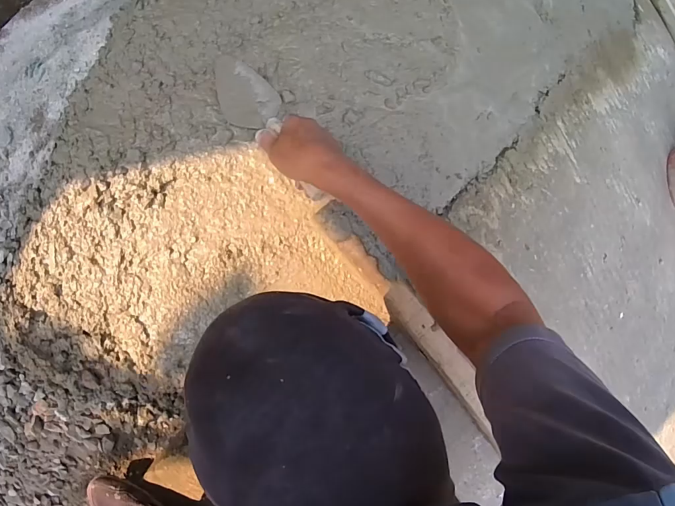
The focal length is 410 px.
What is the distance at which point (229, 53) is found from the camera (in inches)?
21.72

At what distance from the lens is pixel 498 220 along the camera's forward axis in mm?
650

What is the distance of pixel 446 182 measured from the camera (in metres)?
0.636

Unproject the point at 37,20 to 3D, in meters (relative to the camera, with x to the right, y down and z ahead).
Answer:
(-0.546, -0.467, 0.520)

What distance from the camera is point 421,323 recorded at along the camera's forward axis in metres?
0.556

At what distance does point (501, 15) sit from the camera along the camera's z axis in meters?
0.660

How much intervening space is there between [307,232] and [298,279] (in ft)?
0.225

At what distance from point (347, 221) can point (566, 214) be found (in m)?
0.449

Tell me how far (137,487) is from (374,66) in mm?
774

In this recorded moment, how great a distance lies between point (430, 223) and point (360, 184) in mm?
83

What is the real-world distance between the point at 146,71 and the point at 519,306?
597 mm

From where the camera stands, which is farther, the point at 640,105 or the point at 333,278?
the point at 640,105

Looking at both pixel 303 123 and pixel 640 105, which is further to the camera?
pixel 640 105

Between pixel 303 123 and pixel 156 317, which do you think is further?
pixel 156 317

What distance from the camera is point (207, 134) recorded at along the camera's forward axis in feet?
1.799

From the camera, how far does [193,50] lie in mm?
551

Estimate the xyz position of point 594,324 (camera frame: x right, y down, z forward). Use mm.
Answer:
(535, 134, 705)

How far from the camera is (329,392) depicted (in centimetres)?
18.9

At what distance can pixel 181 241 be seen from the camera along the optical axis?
0.550m

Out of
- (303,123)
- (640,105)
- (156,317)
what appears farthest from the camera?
(640,105)

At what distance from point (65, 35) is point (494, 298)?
789 mm

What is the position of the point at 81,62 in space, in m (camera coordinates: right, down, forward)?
(-0.432, -0.348, 0.550)

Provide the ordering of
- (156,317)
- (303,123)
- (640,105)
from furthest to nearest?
(640,105) > (156,317) > (303,123)
